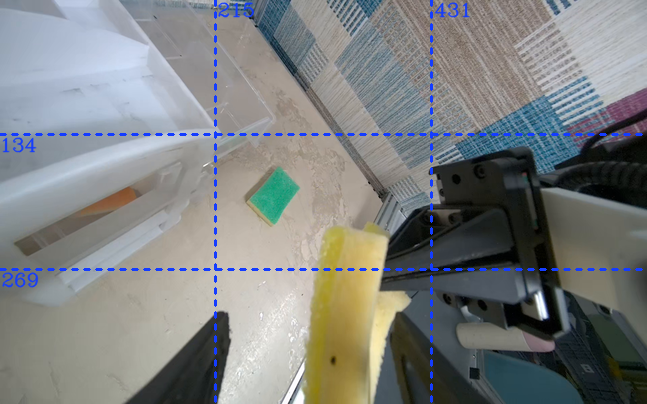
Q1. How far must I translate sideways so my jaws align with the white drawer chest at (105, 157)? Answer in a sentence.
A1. Seen from the wrist camera, the white drawer chest at (105, 157) is offset from the fingertips by 11.0 centimetres to the left.

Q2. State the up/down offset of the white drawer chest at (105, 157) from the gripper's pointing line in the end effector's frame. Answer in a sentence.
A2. The gripper's vertical error to the white drawer chest at (105, 157), expressed in its own frame, is 5.1 centimetres up.

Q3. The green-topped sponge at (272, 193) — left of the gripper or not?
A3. Yes.

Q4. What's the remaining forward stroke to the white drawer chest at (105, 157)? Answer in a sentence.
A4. Counting only the direction the gripper points, the white drawer chest at (105, 157) is ahead of the jaw tips by 5.3 centimetres.

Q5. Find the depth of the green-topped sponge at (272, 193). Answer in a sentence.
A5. From the viewpoint of this photo, the green-topped sponge at (272, 193) is 47.7 centimetres away.

